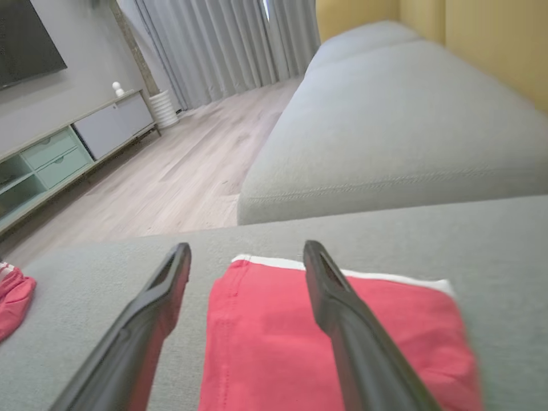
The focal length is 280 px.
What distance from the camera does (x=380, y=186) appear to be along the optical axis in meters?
0.478

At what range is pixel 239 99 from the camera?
3.301 meters

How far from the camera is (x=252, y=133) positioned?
2.060 metres

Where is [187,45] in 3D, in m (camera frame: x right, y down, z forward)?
(-1.041, -1.922, 3.416)

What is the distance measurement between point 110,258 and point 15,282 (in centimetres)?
15.7

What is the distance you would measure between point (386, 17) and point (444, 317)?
8.501ft

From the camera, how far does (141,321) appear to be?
0.224 feet

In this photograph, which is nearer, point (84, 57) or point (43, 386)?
point (43, 386)

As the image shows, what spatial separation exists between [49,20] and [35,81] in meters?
0.603

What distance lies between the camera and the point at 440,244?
275 millimetres

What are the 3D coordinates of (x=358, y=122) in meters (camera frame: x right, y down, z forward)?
(0.173, -0.171, 0.621)

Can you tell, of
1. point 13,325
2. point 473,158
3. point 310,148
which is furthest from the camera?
point 310,148

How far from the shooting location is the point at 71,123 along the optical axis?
1984mm

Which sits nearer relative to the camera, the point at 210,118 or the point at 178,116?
the point at 210,118

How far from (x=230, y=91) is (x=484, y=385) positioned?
3.855 m

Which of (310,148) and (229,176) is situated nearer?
(310,148)

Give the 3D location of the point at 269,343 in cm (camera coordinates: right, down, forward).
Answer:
(-0.2, 8.1, 16.1)

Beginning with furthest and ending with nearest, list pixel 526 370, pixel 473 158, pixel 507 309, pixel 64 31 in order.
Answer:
pixel 64 31 → pixel 473 158 → pixel 507 309 → pixel 526 370

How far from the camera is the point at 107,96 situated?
2.742 metres

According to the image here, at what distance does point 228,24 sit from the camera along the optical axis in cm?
323.3

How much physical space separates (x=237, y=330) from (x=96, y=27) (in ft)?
11.765

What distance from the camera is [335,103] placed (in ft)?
2.567

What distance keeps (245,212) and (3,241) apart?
2.233 meters
